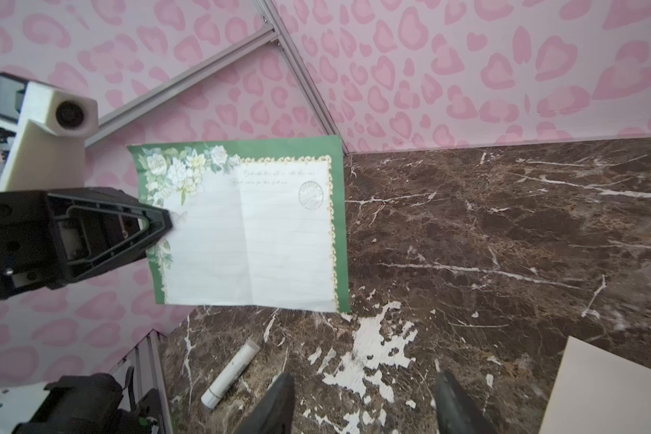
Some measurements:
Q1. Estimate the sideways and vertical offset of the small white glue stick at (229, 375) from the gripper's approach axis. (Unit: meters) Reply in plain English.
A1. Aligning the claw with the small white glue stick at (229, 375) in gripper coordinates takes 0.205 m to the left and 0.303 m down.

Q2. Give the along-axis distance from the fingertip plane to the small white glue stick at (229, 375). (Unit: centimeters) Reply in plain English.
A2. In the pointing direction, the distance still to close between the jaws and the small white glue stick at (229, 375) is 19.8 cm.

